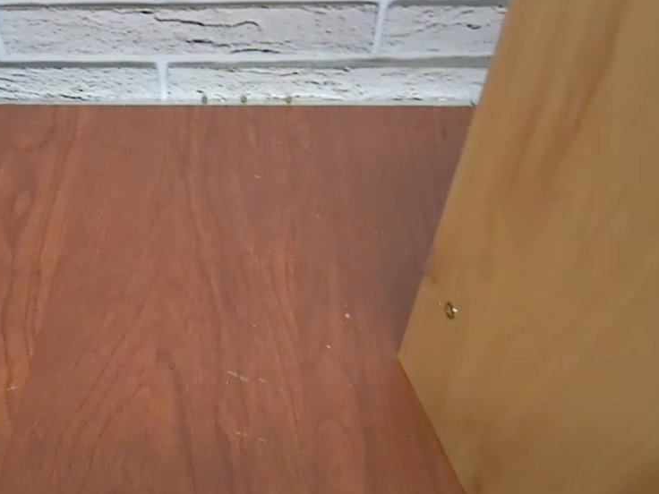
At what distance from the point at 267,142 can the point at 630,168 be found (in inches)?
12.90

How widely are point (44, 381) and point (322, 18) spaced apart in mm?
346

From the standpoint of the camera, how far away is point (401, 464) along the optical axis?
0.314 metres

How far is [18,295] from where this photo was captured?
355mm

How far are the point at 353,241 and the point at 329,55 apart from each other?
184mm

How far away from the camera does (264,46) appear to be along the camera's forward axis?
1.703ft

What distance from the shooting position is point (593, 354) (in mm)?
212

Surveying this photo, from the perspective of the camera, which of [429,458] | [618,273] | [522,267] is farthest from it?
[429,458]

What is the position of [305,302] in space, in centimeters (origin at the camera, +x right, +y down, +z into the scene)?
(-1.8, 3.4, 37.9)

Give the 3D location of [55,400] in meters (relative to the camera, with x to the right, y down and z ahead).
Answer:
(-0.154, 0.081, 0.309)

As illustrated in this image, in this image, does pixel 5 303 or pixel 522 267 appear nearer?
pixel 522 267

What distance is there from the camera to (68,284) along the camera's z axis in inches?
14.41

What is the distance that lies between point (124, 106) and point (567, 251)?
0.392 m

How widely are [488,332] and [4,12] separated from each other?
1.456 feet

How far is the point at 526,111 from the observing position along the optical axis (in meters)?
0.224

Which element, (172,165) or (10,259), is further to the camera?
(172,165)

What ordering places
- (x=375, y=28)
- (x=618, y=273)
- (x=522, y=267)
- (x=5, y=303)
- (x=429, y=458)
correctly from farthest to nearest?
(x=375, y=28) > (x=5, y=303) > (x=429, y=458) > (x=522, y=267) > (x=618, y=273)

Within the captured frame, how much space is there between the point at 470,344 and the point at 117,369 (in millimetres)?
190

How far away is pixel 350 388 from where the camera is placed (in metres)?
0.341

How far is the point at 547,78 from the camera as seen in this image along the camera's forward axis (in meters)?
0.213

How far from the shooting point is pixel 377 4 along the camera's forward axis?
0.510 meters

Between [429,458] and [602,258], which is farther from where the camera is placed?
[429,458]

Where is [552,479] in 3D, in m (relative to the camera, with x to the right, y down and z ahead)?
(0.080, 0.083, 0.241)
